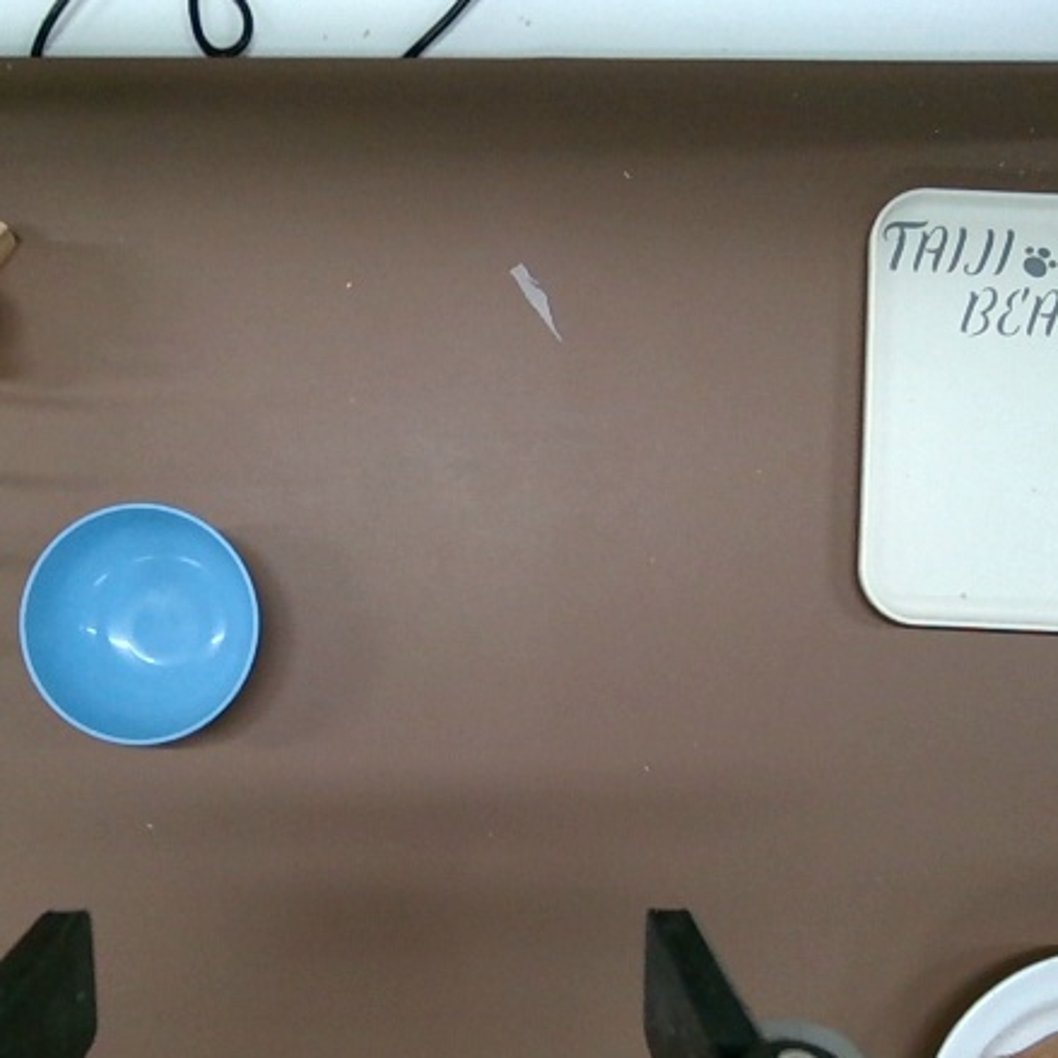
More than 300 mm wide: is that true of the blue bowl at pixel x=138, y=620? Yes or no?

no

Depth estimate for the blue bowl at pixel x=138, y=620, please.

about 22.0 in

